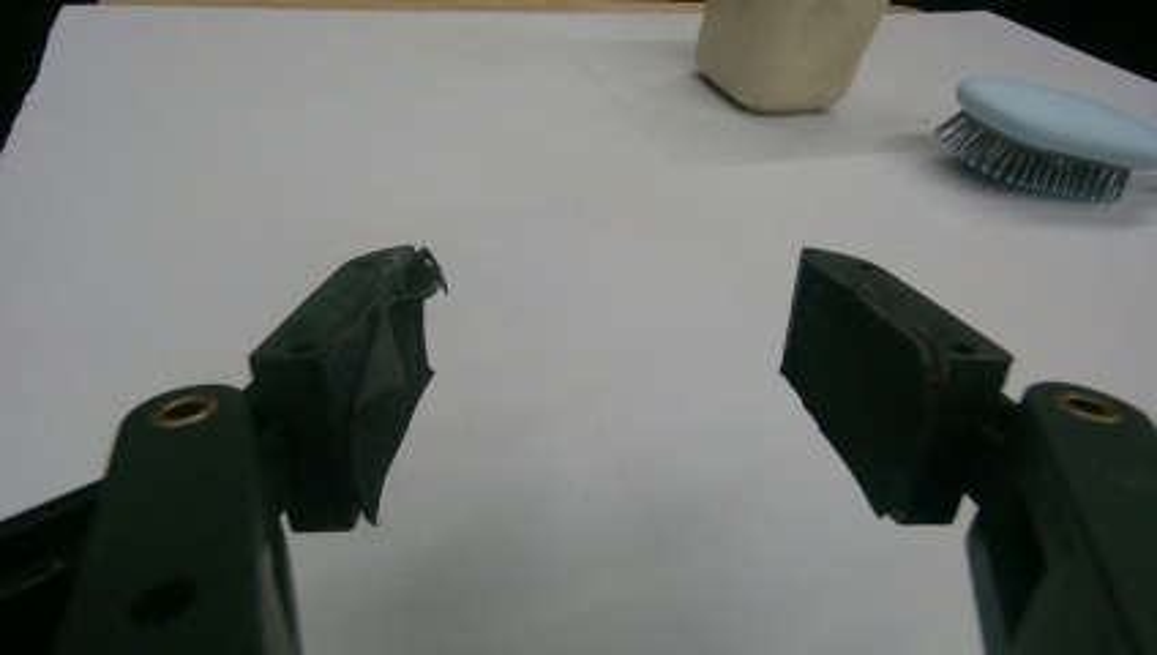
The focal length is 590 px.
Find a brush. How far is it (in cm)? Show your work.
Pixel: (1049, 143)
Edge pixels: (1035, 189), (1061, 91)
Apparent span = sqrt((1061 - 1035)^2 + (189 - 91)^2) = 101 px
Actual span ≈ 5.4 cm
Distance from the camera = focal length * actual span / apparent span = 590 * 5.4 / 101 = 31.5 cm
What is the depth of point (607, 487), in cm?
15.5
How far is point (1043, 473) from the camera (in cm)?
6.3
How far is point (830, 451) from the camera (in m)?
0.175
